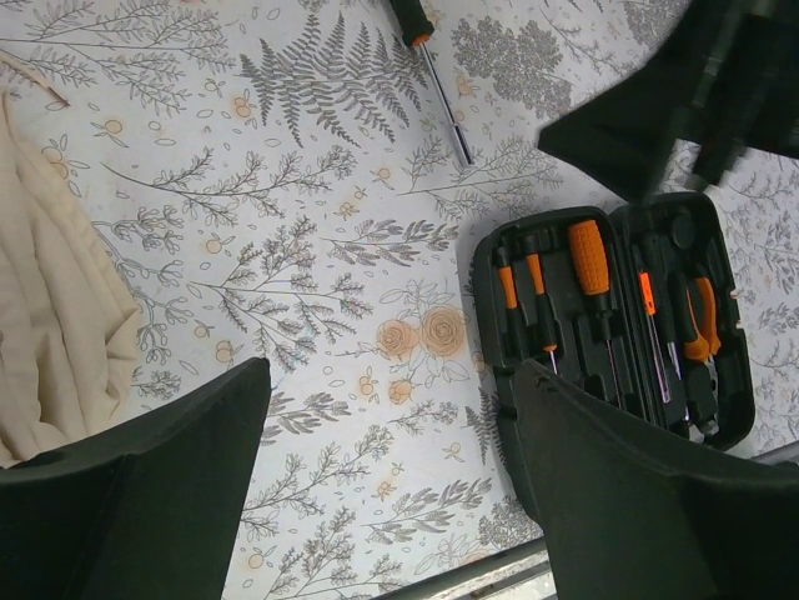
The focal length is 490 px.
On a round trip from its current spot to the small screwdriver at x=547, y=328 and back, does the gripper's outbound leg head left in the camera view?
no
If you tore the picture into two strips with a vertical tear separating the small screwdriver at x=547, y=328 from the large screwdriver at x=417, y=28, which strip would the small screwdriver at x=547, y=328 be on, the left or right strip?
right
